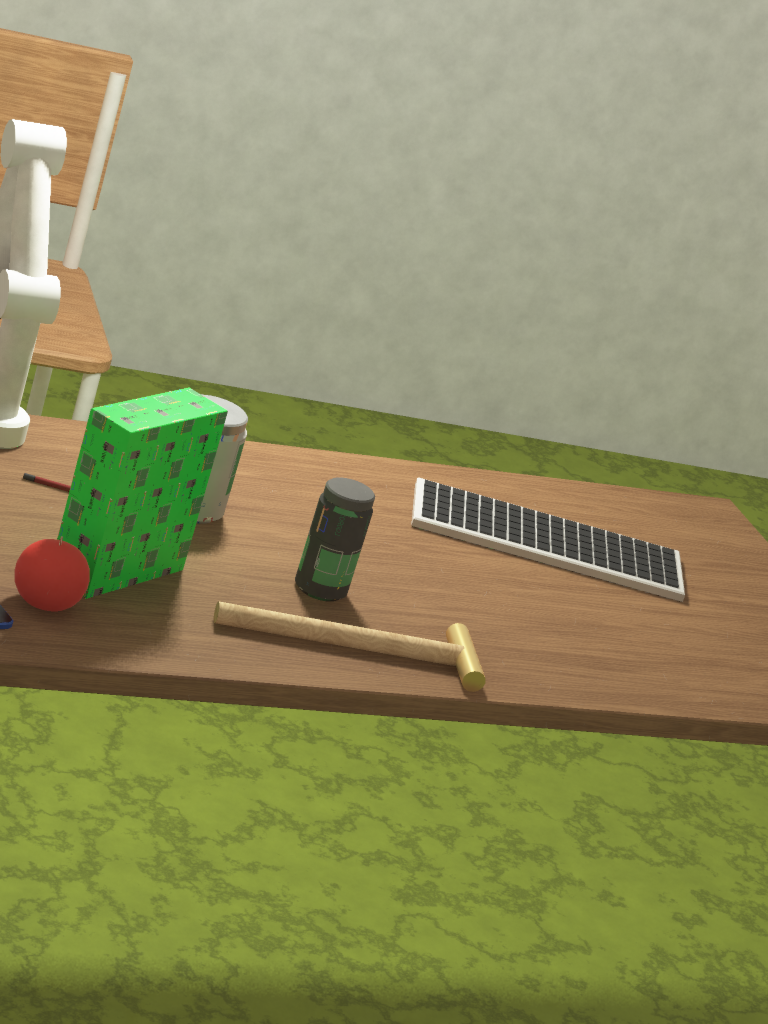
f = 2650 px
Which is closer to the camera if you compare the point at (337, 414) and the keyboard at (547, 539)?
Answer: The keyboard at (547, 539)
Camera-to-jar at (335, 539) range, in feet?
Answer: 9.9 feet
What's the straight distance from the box at (141, 486) over to the hammer at (363, 638), in feet?
Answer: 1.0 feet
Could you estimate how far the hammer at (363, 638) is from the camera, in feet?
Answer: 9.8 feet
camera to the point at (523, 708) distance pls
Measure in feet.
Answer: 9.8 feet
Compare the box at (141, 486) with the point at (690, 12): which one is closer to the camera?
Answer: The box at (141, 486)
